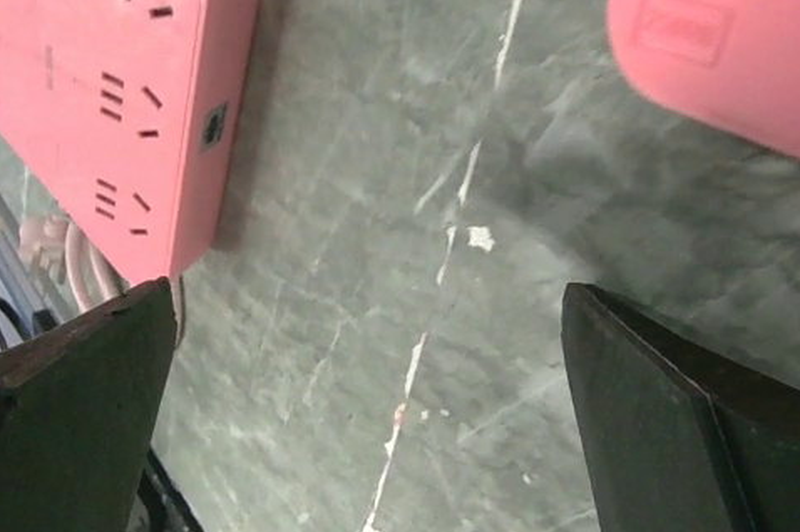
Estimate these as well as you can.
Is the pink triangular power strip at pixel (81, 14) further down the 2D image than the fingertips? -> no
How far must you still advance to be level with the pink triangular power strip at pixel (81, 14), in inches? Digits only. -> 3.9
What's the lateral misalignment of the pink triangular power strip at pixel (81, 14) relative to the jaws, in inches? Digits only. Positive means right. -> -3.5
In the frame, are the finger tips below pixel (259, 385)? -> no
